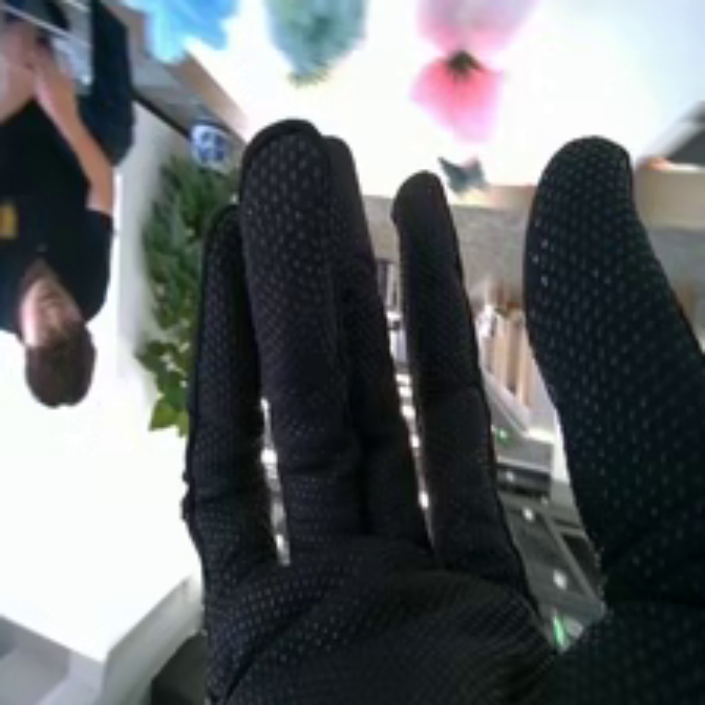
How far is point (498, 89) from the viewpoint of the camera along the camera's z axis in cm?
19.4

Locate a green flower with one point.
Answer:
[316, 33]

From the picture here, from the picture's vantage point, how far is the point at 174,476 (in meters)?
3.19

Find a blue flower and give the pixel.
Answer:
(190, 20)

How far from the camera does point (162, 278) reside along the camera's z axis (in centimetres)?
295.4

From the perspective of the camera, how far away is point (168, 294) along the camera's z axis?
116.13 inches
